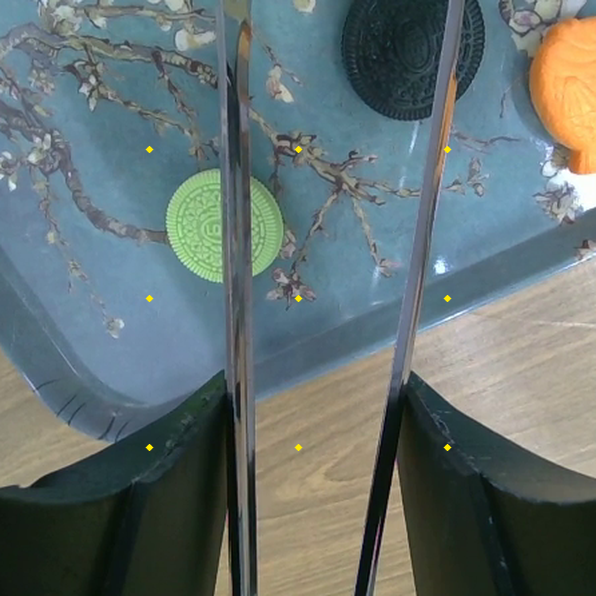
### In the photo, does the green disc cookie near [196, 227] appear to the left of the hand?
yes

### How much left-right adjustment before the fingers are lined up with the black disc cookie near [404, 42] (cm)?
right by 3.0

